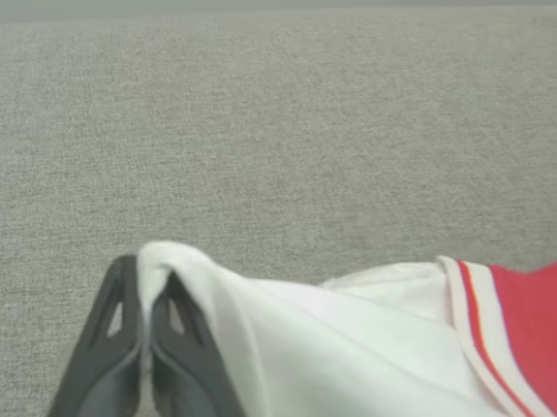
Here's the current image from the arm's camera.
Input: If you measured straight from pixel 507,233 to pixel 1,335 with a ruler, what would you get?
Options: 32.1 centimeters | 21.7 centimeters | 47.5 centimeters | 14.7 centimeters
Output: 21.7 centimeters
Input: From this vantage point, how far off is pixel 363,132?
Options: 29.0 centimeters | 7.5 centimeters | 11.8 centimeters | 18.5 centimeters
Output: 29.0 centimeters
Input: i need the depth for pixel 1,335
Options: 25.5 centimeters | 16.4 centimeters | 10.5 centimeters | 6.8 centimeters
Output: 16.4 centimeters
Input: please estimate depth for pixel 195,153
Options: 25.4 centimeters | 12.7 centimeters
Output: 25.4 centimeters
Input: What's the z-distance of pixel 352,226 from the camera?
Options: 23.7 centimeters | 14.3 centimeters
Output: 23.7 centimeters
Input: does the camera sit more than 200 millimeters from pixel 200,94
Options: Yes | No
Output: Yes
